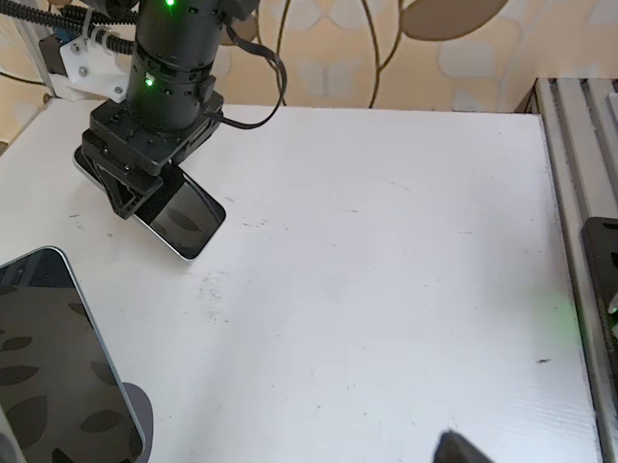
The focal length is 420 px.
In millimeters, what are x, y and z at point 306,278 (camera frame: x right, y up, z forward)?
(-7, -41, 400)

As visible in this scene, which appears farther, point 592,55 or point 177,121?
point 592,55

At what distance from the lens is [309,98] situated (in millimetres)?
643

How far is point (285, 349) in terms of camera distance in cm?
35.8

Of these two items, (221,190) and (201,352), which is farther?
(221,190)

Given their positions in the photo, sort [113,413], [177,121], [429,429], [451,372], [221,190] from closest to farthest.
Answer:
[113,413]
[177,121]
[429,429]
[451,372]
[221,190]

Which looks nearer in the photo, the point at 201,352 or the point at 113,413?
the point at 113,413

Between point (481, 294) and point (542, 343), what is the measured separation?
0.051 m

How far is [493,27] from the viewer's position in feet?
1.751

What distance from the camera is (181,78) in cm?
26.9

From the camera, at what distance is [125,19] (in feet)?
0.868

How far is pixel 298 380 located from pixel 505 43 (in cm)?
44.6

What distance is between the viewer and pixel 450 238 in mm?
424

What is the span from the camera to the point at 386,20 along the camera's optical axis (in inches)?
21.47

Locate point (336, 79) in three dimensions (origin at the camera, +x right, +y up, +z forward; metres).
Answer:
(0.034, 0.204, 0.614)

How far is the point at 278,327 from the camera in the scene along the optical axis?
371 millimetres

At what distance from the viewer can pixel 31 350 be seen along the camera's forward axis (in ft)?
0.788

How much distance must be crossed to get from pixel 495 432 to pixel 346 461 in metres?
0.103

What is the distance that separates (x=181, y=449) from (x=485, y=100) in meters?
0.534

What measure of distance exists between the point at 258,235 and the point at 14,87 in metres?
0.507

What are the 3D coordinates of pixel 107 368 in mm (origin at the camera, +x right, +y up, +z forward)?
(-133, -85, 257)

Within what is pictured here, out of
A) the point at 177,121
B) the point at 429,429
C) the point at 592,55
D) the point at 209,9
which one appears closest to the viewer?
the point at 209,9

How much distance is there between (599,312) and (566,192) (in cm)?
12.6
